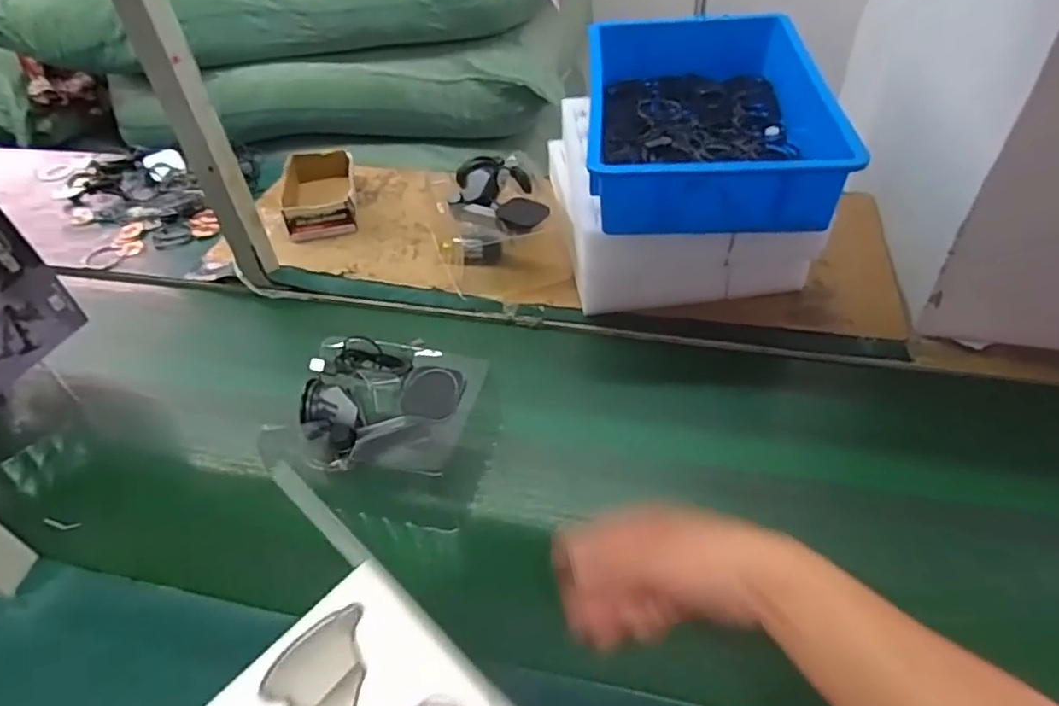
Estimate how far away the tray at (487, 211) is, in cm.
86.9
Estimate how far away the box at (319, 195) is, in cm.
100.0
